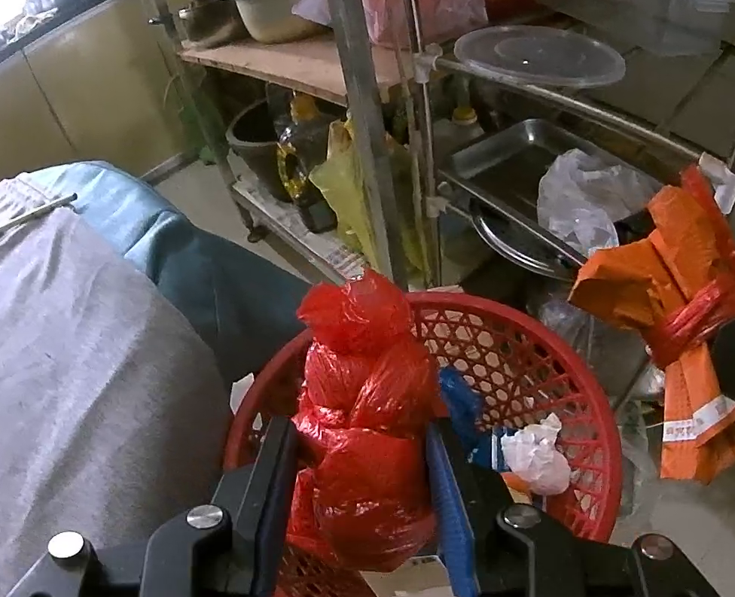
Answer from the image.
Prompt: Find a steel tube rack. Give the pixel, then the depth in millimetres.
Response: (418, 59), 416 mm

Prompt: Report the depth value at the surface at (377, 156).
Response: 516 mm

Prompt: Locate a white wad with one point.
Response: (538, 450)

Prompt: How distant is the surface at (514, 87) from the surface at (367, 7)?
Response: 200 mm

